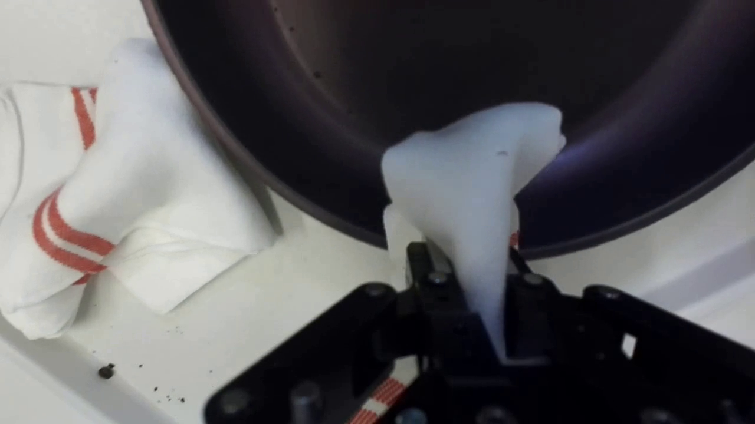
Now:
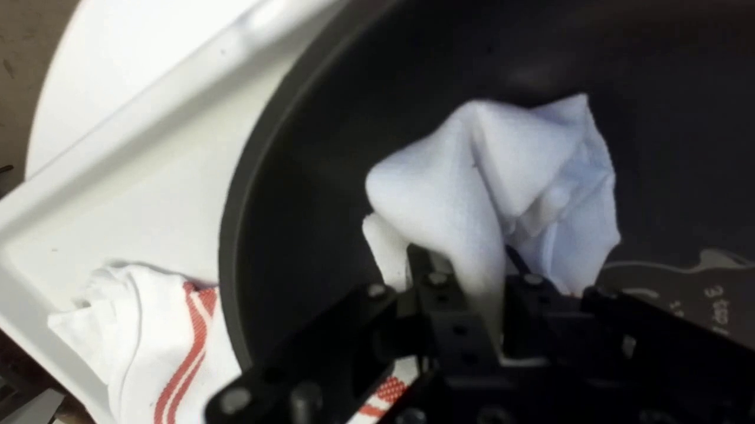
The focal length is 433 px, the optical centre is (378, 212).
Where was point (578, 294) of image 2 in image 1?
on the gripper
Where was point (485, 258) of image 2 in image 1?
moved
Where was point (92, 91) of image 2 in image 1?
out of view
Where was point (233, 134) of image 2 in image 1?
out of view
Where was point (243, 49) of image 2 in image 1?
out of view
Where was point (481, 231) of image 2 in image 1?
moved
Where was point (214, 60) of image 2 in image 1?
out of view
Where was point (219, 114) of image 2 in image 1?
out of view
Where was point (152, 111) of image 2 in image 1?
out of view
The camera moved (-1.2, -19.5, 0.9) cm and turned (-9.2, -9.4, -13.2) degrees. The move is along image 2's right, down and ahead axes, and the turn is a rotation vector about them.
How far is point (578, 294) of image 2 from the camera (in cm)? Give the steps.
In image 1: it moves with the camera, so can't triangulate
Depth ≈ 15.3 cm
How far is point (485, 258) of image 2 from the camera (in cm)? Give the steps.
In image 1: it moved, so can't triangulate
Depth ≈ 13.1 cm
